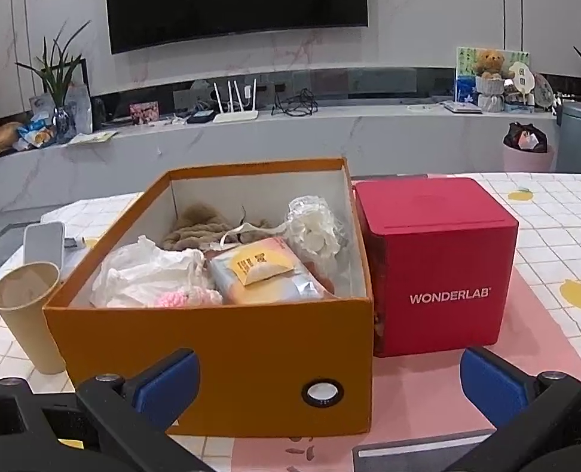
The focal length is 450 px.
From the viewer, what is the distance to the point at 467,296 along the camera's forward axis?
324 mm

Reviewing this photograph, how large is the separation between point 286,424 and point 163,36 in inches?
77.22

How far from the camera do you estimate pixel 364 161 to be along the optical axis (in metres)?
1.877

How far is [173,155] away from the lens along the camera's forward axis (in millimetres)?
1913

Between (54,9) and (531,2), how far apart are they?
2376 millimetres

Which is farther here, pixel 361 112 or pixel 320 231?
pixel 361 112

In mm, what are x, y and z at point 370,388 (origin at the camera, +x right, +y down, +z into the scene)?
(48, 94, 261)

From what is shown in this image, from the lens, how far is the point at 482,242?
30.1cm

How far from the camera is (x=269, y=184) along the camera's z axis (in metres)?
0.503

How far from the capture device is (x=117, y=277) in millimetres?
342

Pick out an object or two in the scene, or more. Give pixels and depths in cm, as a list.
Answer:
- yellow tissue pack (262,275): 35.3 cm
- closed red WONDERLAB box (442,266): 31.1 cm
- paper cup (26,317): 32.4 cm
- white plastic bag (149,272): 35.1 cm
- open orange box (220,356): 25.3 cm

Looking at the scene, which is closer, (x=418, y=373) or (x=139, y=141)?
(x=418, y=373)

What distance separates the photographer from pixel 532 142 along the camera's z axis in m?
1.459

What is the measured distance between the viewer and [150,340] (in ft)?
0.826

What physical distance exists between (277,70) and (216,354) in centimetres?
192.2

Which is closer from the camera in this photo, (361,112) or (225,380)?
(225,380)

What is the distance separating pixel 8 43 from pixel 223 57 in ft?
4.170

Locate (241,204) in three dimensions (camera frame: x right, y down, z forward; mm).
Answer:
(-57, -36, 513)
